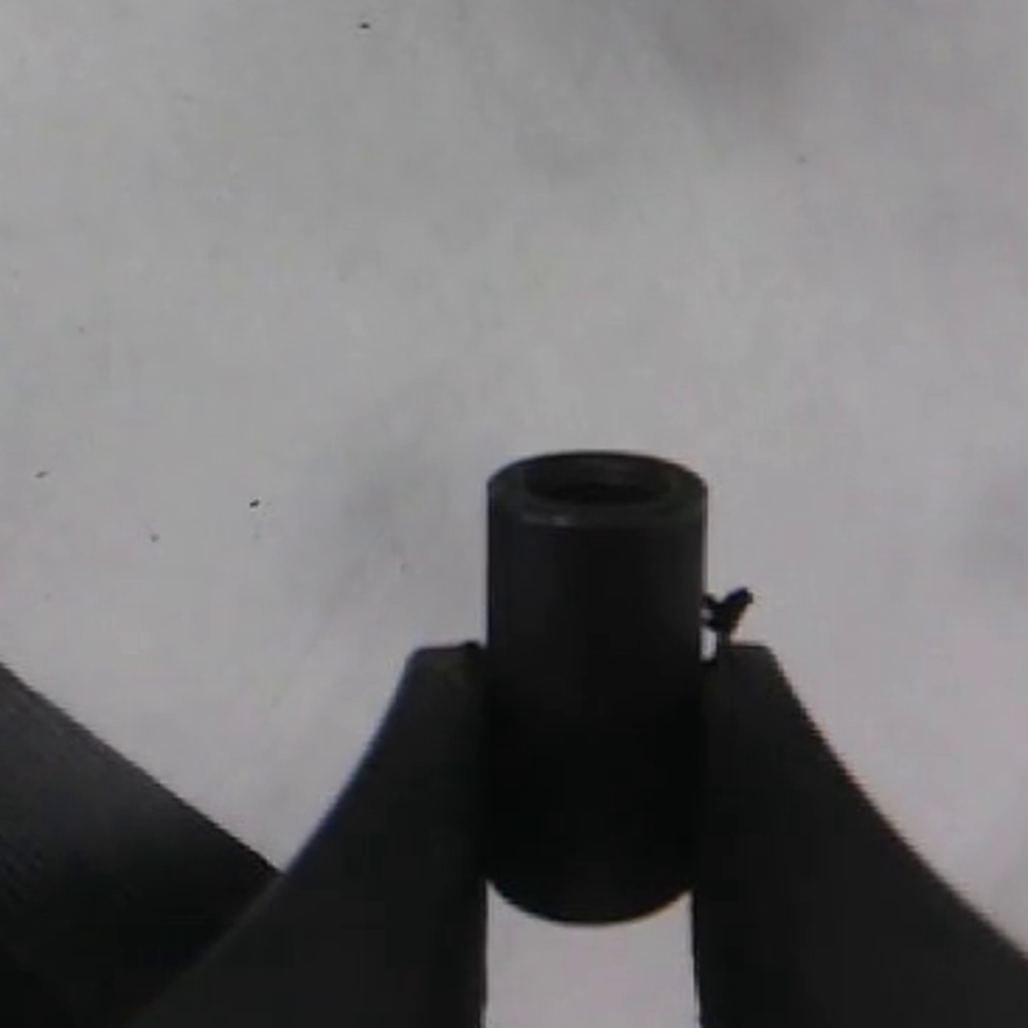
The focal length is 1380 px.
From the lens, the black sleeve is about 10cm away.
End to end, the black sleeve spans about 4cm.
